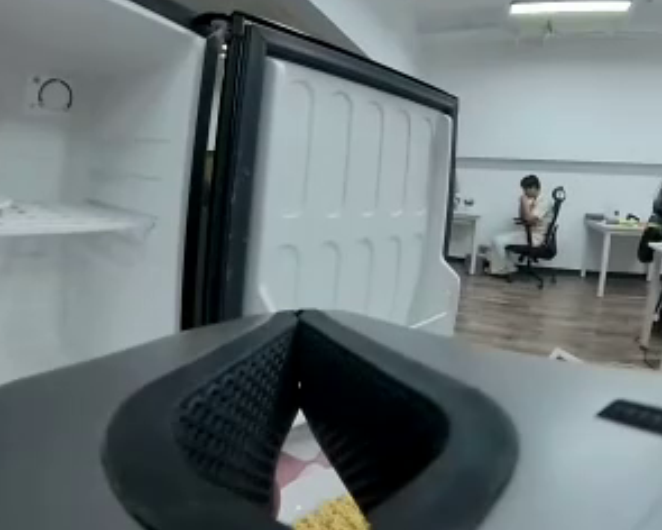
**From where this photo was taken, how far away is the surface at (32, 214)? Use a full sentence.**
The range from the camera to the surface at (32, 214) is 10.4 inches.

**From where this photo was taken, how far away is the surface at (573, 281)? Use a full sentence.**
The range from the camera to the surface at (573, 281) is 149.6 inches.

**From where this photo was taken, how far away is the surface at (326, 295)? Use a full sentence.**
The range from the camera to the surface at (326, 295) is 16.8 inches.

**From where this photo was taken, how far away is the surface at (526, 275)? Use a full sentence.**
The range from the camera to the surface at (526, 275) is 158.4 inches.

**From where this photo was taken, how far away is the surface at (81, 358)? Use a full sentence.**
The range from the camera to the surface at (81, 358) is 15.9 inches.

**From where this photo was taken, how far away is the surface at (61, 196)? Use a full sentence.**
The range from the camera to the surface at (61, 196) is 14.3 inches.

